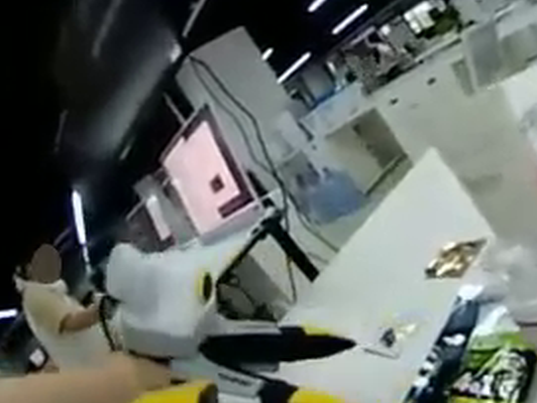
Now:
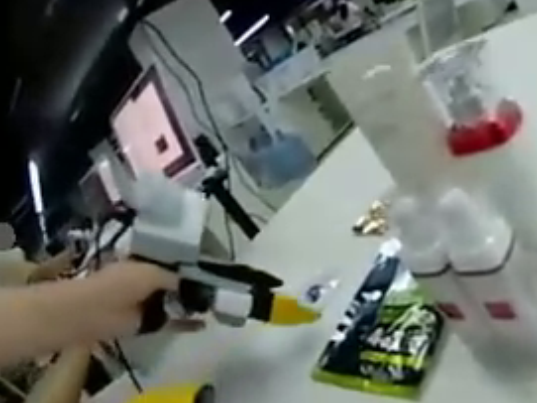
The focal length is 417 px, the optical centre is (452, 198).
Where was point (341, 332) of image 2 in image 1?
[424, 377]
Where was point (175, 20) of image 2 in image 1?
[226, 59]
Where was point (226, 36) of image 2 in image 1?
[270, 74]
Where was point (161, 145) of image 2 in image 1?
[216, 185]
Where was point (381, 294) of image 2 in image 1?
[464, 339]
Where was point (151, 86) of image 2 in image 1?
[205, 124]
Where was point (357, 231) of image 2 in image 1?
[430, 273]
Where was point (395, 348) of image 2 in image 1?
[485, 393]
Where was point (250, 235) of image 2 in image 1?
[310, 276]
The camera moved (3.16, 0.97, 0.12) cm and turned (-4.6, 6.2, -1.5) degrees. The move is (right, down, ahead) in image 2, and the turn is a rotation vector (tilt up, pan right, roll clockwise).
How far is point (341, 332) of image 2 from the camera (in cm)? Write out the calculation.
In image 1: (424, 377)
Lens distortion: too large to triangulate
Depth by eye ~ 33.7 cm
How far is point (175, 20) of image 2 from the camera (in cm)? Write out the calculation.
In image 1: (226, 59)
Lens distortion: too large to triangulate
Depth by eye ~ 355.7 cm
